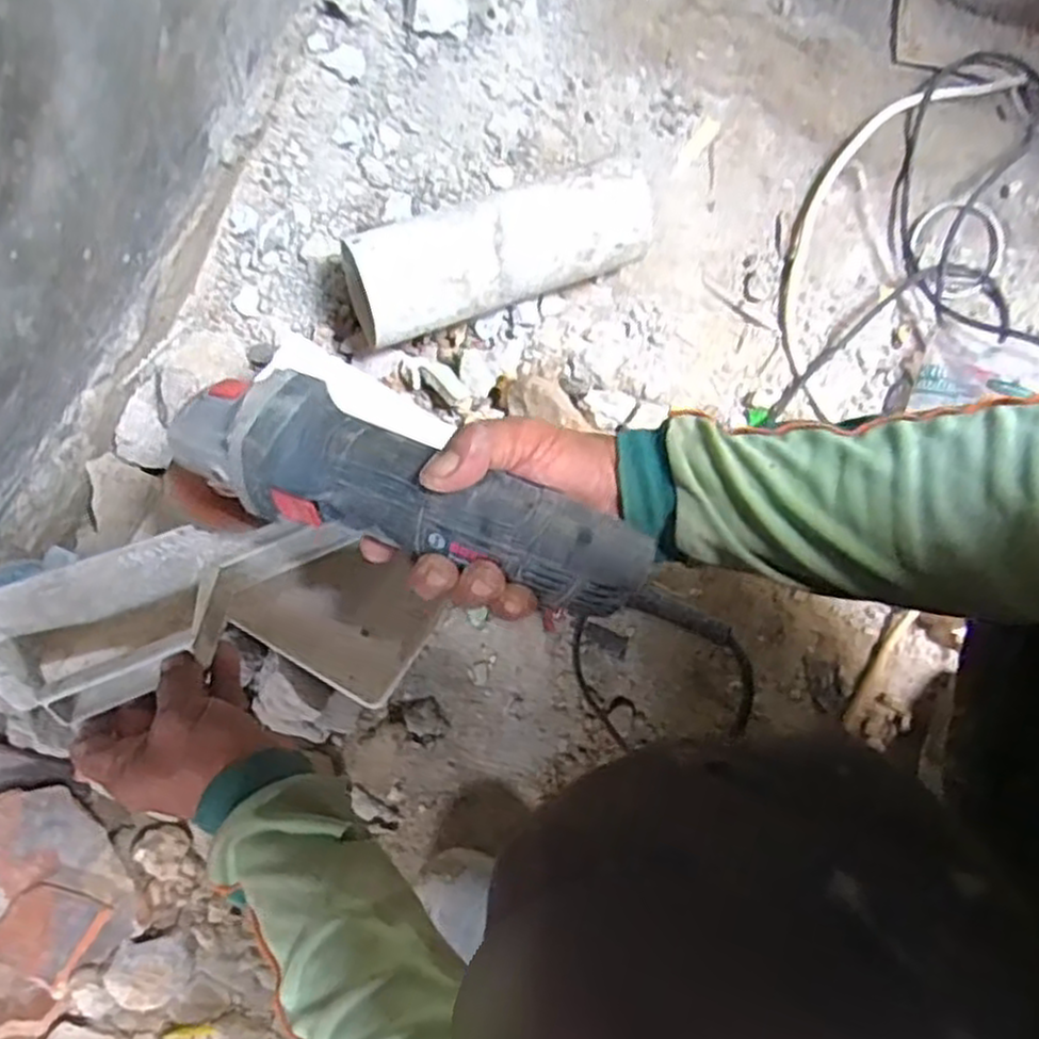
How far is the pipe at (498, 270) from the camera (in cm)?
67.0
